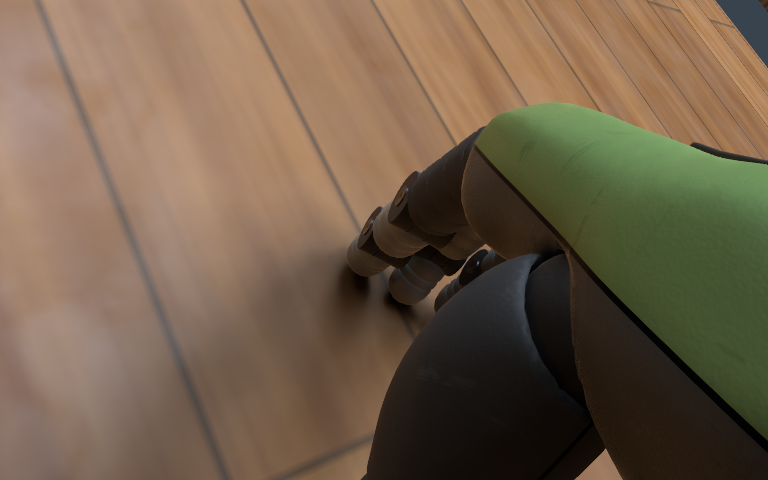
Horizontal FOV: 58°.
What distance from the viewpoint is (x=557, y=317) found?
87mm

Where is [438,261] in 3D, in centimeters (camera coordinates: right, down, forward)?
(1.7, 0.7, 21.5)

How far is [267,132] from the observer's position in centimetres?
23.7

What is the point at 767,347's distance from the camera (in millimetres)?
59

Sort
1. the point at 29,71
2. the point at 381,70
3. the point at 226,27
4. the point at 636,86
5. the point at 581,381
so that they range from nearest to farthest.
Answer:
the point at 581,381, the point at 29,71, the point at 226,27, the point at 381,70, the point at 636,86

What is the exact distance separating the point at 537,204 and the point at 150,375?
0.11 meters

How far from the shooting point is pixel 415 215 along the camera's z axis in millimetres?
174

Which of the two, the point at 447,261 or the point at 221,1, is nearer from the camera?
the point at 447,261

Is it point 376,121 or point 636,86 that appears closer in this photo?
point 376,121

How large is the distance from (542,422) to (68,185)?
0.474 ft

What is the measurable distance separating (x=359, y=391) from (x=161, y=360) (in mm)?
59

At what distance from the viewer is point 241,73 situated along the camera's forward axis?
0.806 feet

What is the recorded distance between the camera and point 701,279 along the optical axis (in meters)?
0.07

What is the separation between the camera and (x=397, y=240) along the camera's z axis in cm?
19.0

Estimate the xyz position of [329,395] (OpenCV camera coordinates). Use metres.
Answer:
(-0.015, 0.044, 0.194)

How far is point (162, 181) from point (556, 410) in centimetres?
14.8

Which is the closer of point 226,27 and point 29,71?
point 29,71

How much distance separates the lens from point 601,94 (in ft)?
1.45

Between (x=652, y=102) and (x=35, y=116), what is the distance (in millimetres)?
423

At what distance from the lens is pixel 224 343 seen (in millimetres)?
184

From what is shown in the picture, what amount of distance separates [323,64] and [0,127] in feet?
0.43

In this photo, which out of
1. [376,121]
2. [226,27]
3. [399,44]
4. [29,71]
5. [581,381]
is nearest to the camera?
[581,381]

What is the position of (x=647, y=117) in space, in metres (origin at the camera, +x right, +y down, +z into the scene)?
(0.180, -0.083, 0.469)
